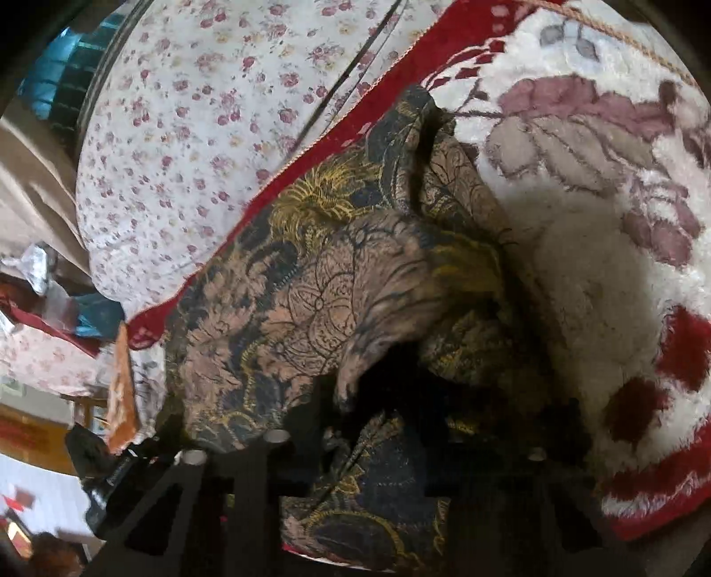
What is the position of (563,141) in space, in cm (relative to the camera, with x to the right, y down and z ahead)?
(11.4, -9.5, 9.6)

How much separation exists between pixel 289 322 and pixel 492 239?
0.416 ft

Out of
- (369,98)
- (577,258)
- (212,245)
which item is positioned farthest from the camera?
(212,245)

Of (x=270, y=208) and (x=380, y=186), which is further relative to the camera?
(x=270, y=208)

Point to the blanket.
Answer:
(600,222)

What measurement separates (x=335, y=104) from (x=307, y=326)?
13.79 inches

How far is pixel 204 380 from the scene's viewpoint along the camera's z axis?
230 mm

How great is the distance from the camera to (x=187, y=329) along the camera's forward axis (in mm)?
285

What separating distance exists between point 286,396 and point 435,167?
16.9cm

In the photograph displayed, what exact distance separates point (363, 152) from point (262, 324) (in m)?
0.139

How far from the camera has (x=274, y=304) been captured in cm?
18.5

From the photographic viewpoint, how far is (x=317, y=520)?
146 mm

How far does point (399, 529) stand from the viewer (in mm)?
113

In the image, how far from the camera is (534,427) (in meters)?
0.083

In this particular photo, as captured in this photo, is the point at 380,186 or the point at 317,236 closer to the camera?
the point at 380,186

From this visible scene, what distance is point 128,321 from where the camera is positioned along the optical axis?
661 mm

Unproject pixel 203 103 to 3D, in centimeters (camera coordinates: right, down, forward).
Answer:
(-27.7, -37.9, 32.3)

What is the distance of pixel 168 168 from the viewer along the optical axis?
1.329ft
